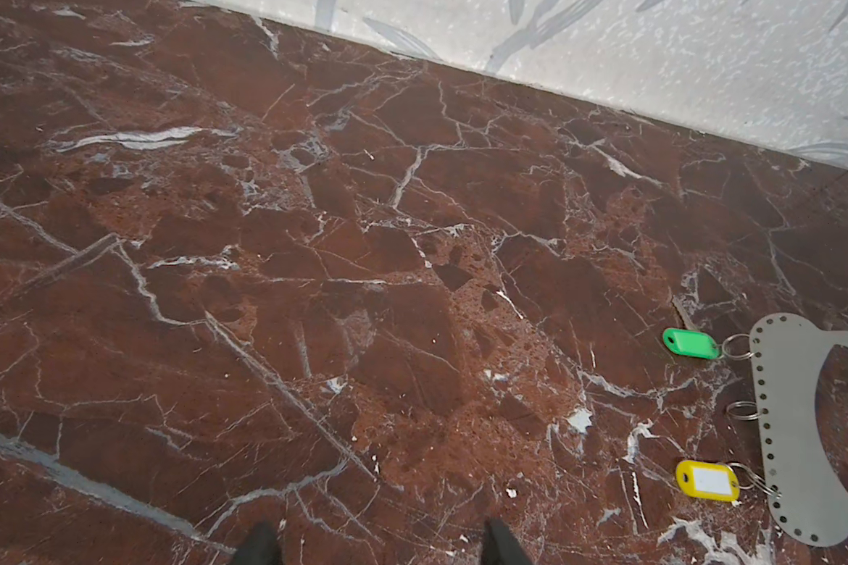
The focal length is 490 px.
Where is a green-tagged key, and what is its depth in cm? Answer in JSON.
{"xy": [691, 343], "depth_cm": 40.3}
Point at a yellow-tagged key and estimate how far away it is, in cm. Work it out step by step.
Position in the image: (708, 479)
Opposite edges: (675, 476), (738, 485)
Size in pixels = √((738 − 675)² + (485 − 476)²) = 64 px
Actual size ≈ 4.6 cm
Depth = focal length × actual size / size in pixels = 490 × 4.6 / 64 = 35.2 cm
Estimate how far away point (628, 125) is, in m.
0.577
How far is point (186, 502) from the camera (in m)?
0.250
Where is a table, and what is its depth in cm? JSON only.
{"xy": [213, 289], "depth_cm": 31.9}
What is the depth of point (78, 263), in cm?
30.4
